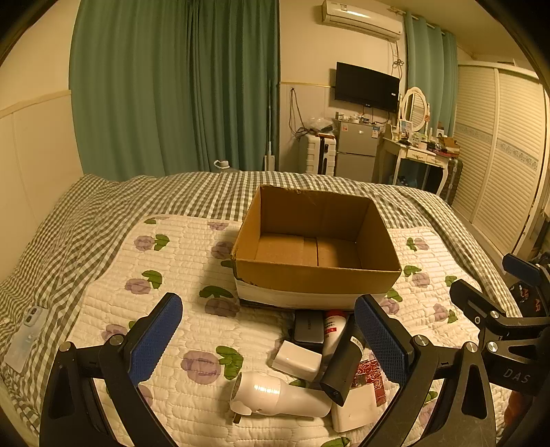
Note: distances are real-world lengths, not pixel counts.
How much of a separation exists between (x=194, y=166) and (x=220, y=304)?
2190 mm

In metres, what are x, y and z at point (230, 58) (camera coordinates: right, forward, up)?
(-0.385, 1.620, 1.860)

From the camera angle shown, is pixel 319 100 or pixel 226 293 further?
pixel 319 100

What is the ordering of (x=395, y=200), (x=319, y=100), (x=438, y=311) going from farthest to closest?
(x=319, y=100) → (x=395, y=200) → (x=438, y=311)

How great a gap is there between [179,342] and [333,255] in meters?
0.311

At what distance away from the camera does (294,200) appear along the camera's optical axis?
1.292 ft

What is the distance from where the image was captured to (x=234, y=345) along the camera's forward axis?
23.5 centimetres

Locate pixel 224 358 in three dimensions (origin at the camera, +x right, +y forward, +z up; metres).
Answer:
(-0.050, 0.214, -0.144)

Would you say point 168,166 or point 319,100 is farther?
point 319,100

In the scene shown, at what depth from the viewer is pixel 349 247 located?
1.363ft

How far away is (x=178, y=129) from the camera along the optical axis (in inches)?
66.53

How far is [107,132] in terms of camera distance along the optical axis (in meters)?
0.848

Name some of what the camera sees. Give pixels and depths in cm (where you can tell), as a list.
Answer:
- red-capped white tube (332, 327): 25.9 cm
- dark flat case (308, 328): 25.8 cm
- clear case (26, 339)
- black cylinder (342, 370): 17.6 cm
- empty brown cardboard box (316, 275): 24.3 cm

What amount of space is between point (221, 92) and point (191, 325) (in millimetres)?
2354

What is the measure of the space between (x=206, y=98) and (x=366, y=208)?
7.380 feet

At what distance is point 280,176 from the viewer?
2.085 ft

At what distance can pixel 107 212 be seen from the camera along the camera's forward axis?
1.511 feet

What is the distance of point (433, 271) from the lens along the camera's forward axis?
1.163ft
